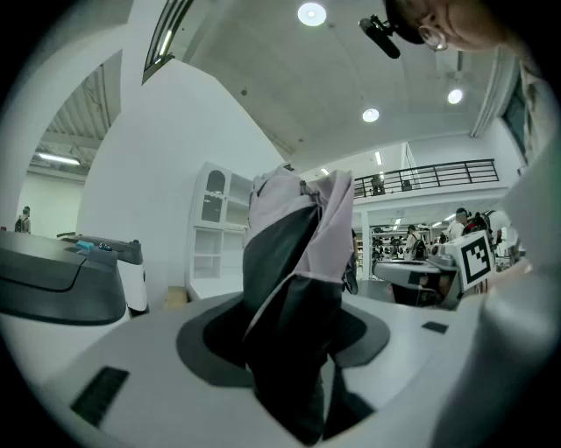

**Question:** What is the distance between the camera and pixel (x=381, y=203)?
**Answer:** The depth at pixel (x=381, y=203) is 3.48 m.

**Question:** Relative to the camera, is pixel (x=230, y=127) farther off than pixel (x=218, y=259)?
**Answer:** yes

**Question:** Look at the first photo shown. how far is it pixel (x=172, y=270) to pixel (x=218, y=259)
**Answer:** The segment joining pixel (x=172, y=270) and pixel (x=218, y=259) has a length of 0.48 m.

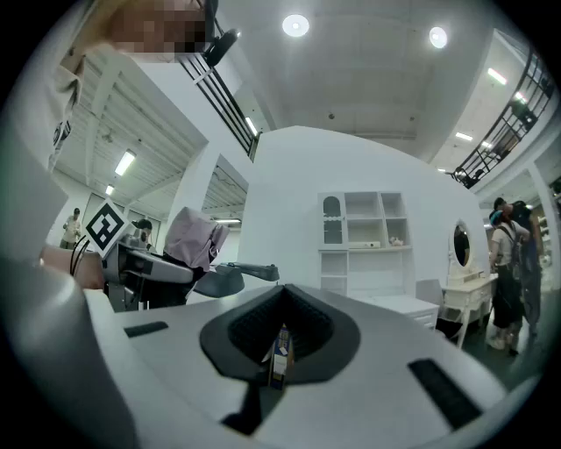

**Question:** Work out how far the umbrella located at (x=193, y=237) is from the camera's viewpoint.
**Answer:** Looking through the camera, the umbrella located at (x=193, y=237) is about 0.18 m away.

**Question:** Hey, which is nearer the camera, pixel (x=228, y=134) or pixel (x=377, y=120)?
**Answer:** Of pixel (x=228, y=134) and pixel (x=377, y=120), nearest the camera position is pixel (x=228, y=134).

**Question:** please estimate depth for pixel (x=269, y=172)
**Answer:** Along the camera's viewing axis, pixel (x=269, y=172) is 2.10 m out.

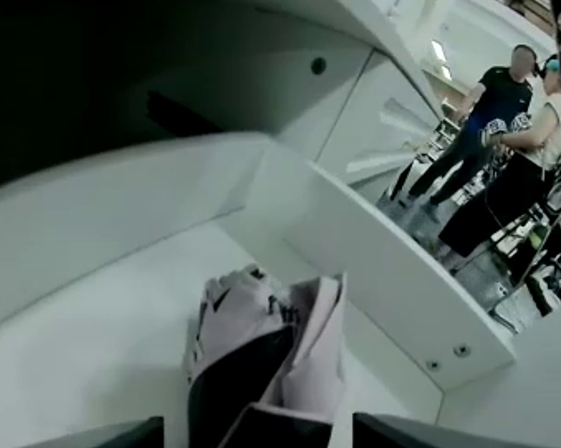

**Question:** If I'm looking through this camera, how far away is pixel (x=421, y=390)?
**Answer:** In this image, the depth of pixel (x=421, y=390) is roughly 0.19 m.

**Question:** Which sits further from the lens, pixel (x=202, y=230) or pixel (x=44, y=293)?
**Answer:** Between pixel (x=44, y=293) and pixel (x=202, y=230), the one lying at greater depth is pixel (x=202, y=230).

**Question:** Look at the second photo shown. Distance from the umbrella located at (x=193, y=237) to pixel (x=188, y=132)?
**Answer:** Between pixel (x=188, y=132) and the umbrella located at (x=193, y=237), the distance is 1.72 m.

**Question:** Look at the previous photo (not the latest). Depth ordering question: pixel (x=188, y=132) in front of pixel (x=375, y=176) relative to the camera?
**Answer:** yes

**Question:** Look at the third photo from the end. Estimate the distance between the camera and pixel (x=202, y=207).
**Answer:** Seen from the camera, pixel (x=202, y=207) lies at a depth of 1.09 m.

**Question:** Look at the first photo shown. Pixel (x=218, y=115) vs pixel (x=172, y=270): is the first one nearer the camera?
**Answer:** no

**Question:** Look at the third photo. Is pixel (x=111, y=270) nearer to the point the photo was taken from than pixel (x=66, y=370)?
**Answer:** no

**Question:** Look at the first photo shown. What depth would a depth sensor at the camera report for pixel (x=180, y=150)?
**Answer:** The camera sees pixel (x=180, y=150) at a depth of 1.11 m.

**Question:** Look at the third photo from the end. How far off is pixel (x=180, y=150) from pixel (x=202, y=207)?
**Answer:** A straight line from pixel (x=202, y=207) to pixel (x=180, y=150) would be 0.76 m long.

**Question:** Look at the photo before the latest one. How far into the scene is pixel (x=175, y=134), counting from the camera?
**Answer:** Pixel (x=175, y=134) lies at roughly 1.34 m from the camera.

